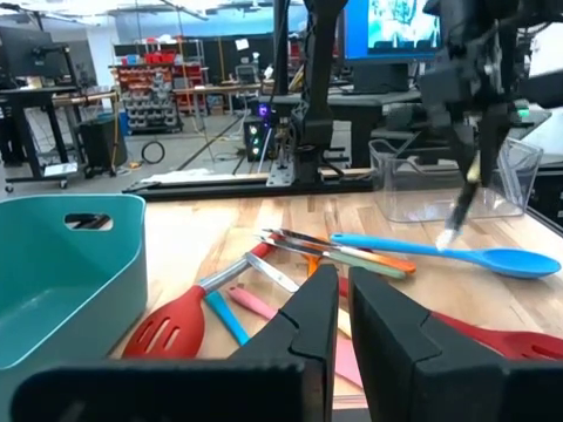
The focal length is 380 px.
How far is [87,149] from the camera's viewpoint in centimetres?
369.3

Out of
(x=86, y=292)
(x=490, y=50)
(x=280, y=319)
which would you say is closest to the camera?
(x=280, y=319)

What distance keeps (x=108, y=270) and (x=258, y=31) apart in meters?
5.019

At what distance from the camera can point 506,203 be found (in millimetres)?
625

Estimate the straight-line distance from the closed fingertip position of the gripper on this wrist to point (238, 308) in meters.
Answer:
0.344

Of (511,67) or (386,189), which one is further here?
(386,189)

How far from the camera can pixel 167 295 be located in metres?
0.472

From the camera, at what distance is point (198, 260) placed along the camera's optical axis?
0.550 m

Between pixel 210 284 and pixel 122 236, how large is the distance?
116mm

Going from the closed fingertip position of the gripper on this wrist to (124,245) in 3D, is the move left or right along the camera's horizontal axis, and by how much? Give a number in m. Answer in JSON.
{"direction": "left", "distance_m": 0.199}

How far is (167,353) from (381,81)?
109.0 centimetres

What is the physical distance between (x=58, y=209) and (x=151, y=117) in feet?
15.461

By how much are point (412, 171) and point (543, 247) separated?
0.721 ft

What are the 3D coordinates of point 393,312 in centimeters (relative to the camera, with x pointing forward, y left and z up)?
(7.4, -2.2, -2.0)

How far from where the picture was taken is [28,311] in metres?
0.452

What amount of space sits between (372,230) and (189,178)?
46.4 centimetres

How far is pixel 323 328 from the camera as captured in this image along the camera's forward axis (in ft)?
0.223

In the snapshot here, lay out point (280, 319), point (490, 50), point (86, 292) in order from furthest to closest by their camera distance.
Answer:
point (86, 292), point (490, 50), point (280, 319)

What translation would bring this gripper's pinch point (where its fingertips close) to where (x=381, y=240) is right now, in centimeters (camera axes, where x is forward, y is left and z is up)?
(42.4, -12.6, -2.3)

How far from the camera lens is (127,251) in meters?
0.456

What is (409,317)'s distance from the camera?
0.071m

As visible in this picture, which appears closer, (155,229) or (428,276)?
(428,276)

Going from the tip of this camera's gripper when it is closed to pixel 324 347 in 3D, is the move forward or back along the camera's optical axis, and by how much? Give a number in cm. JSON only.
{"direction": "back", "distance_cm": 4.6}

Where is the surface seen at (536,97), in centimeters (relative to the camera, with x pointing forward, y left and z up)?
(38.5, -27.2, 12.1)

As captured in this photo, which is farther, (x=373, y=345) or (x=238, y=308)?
(x=238, y=308)

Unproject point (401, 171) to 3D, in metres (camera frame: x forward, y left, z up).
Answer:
(0.609, -0.197, 0.064)

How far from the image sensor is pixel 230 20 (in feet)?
15.852
